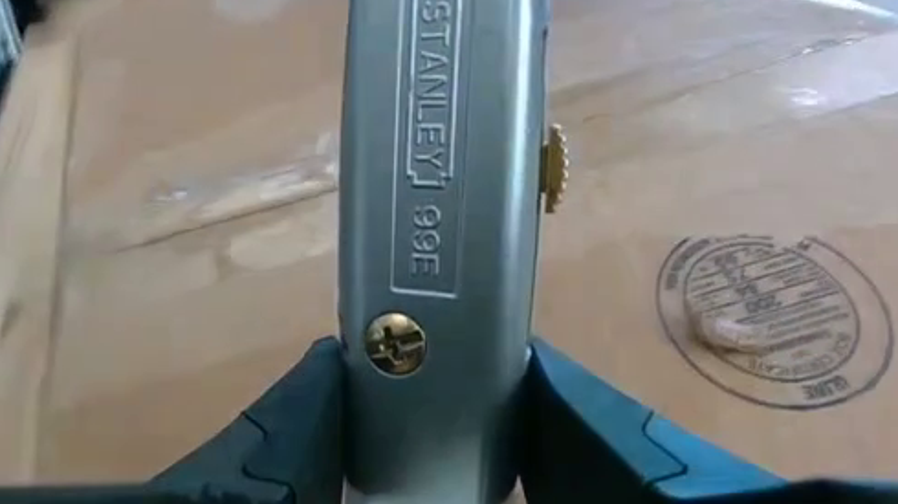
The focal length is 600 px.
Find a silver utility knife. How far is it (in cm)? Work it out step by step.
Pixel: (444, 153)
Opposite edges: (339, 265), (536, 265)
Span in the image = 536 - 339 = 197 px
Actual span ~ 2.9 cm
Depth = focal length * actual span / span in the image = 600 * 2.9 / 197 = 8.8 cm
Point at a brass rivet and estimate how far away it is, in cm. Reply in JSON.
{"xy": [396, 338], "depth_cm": 8.8}
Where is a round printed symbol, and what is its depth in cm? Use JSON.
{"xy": [774, 286], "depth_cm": 32.9}
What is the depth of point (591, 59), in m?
0.459
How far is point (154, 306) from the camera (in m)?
0.384
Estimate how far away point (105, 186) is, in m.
0.457
